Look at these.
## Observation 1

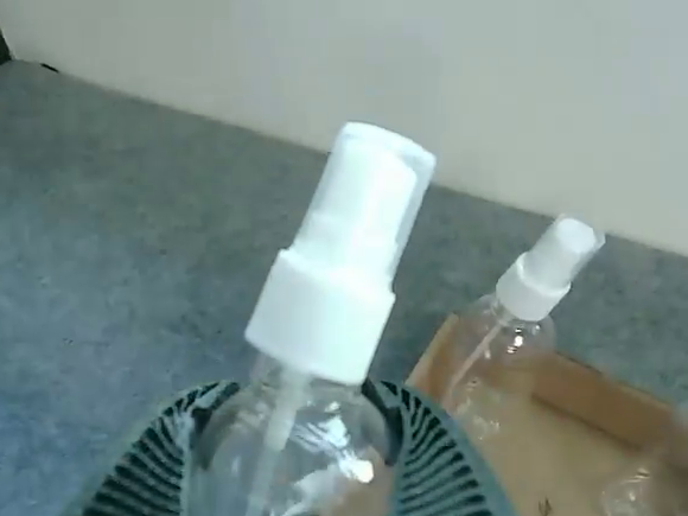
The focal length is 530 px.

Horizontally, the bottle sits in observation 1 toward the right.
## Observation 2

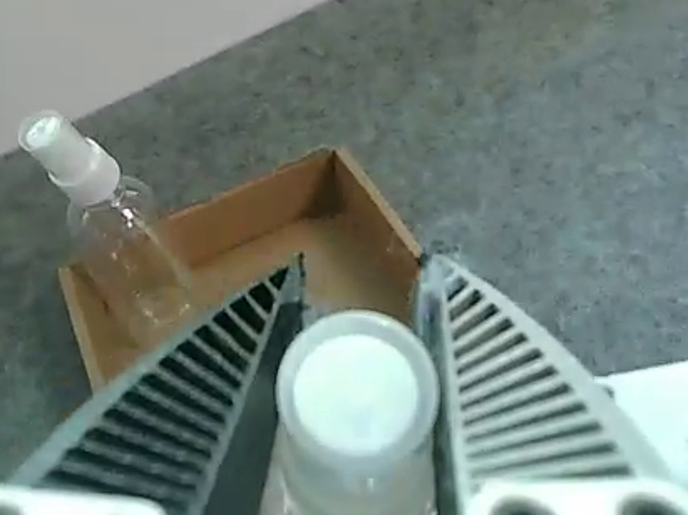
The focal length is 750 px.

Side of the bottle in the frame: left.
